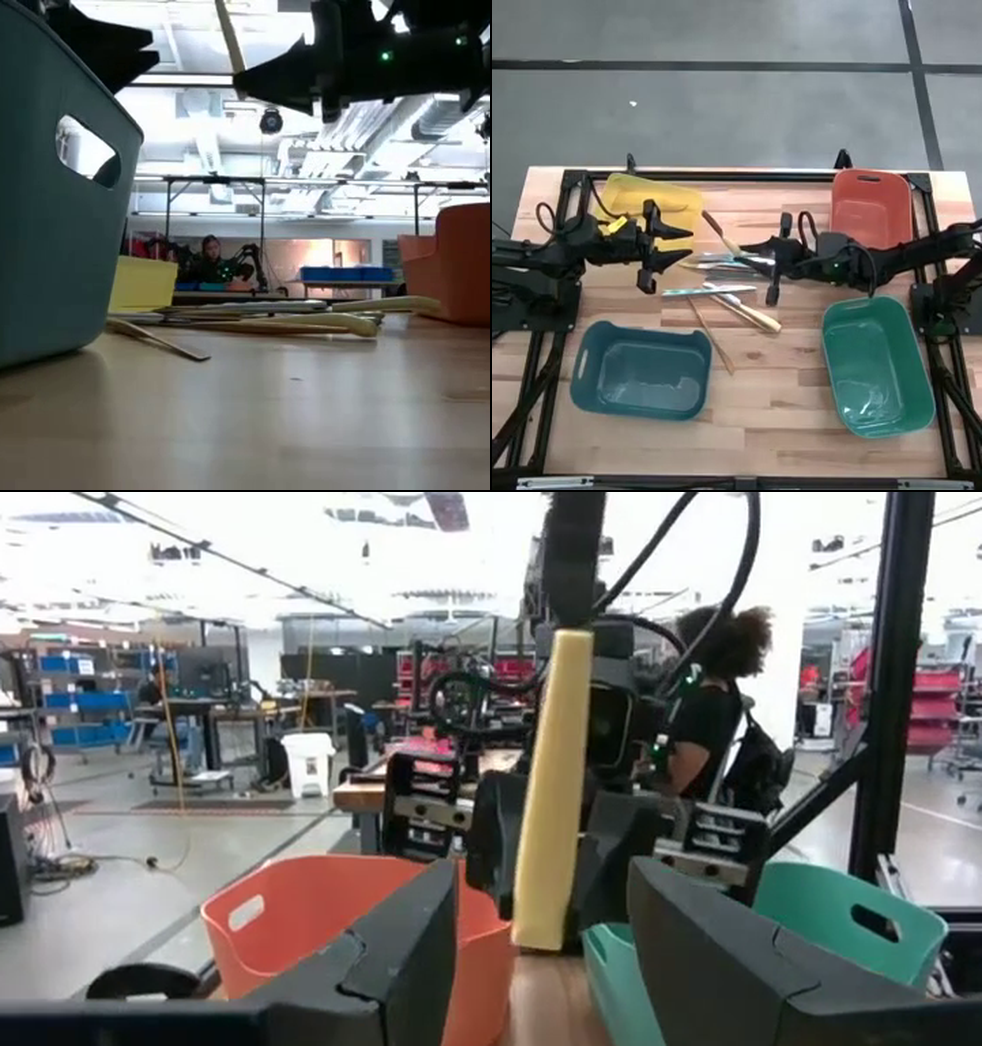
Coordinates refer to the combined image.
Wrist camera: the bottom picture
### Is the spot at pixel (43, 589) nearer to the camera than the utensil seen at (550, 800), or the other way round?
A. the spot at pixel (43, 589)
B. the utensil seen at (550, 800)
B

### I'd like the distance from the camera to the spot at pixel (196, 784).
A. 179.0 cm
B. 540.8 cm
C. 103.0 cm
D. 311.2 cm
B

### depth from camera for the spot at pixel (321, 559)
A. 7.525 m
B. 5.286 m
B

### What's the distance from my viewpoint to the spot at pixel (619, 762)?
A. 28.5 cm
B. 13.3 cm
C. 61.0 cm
A

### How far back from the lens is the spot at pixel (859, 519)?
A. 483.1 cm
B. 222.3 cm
A

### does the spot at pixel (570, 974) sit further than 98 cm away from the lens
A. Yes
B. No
B

